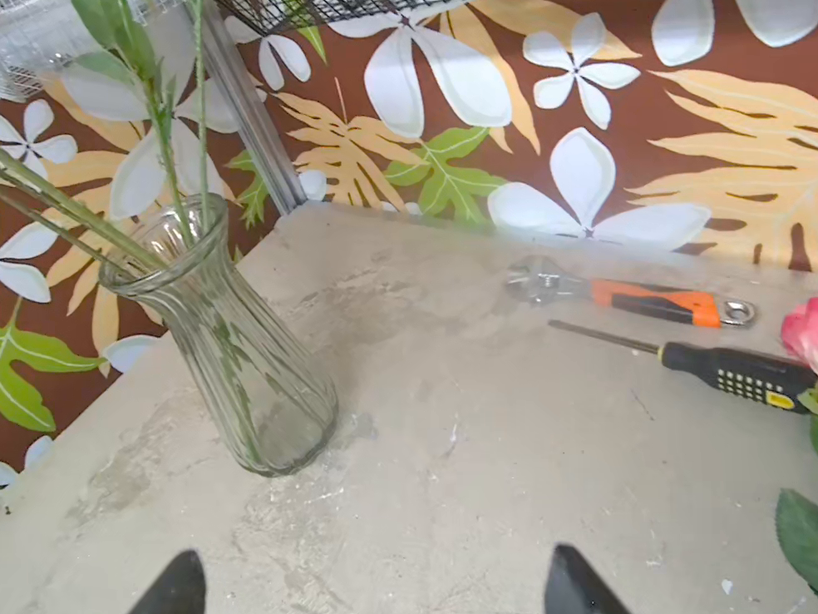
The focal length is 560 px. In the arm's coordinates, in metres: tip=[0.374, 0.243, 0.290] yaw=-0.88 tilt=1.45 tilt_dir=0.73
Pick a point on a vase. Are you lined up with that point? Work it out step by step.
Vase: at (266, 388)
Where the gripper would land if lowered straight down: below the picture
Offset right in the picture ≈ -0.159 m
Offset up in the picture ≈ 0.263 m
Picture right, in the arm's axes = (cos(yaw), sin(yaw)) = (cos(-0.88), sin(-0.88)) = (0.637, -0.771)
Picture up, in the arm's axes = (-sin(yaw), cos(yaw)) = (0.771, 0.637)
Move = offset right * picture right + offset up * picture up = -0.159 * (0.637, -0.771) + 0.263 * (0.771, 0.637) = (0.101, 0.290) m
Target = tip + move = (0.374, 0.243) + (0.101, 0.290) = (0.475, 0.533) m
Length of the move = sqrt(0.101^2 + 0.290^2) = 0.307 m
Lined up (within 0.02 m)? 0.307 >= 0.02, so no
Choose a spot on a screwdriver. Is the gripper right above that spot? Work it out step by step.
Screwdriver: at (759, 377)
Where the gripper would land if lowered straight down: below the picture
Offset right in the picture ≈ 0.177 m
Offset up in the picture ≈ 0.214 m
Picture right, in the arm's axes = (cos(yaw), sin(yaw)) = (cos(-0.88), sin(-0.88)) = (0.637, -0.771)
Picture up, in the arm's axes = (-sin(yaw), cos(yaw)) = (0.771, 0.637)
Move = offset right * picture right + offset up * picture up = 0.177 * (0.637, -0.771) + 0.214 * (0.771, 0.637) = (0.278, 0.000) m
Target = tip + move = (0.374, 0.243) + (0.278, 0.000) = (0.652, 0.243) m
Length of the move = sqrt(0.278^2 + 0.000^2) = 0.278 m
Lined up (within 0.02 m)? 0.278 >= 0.02, so no
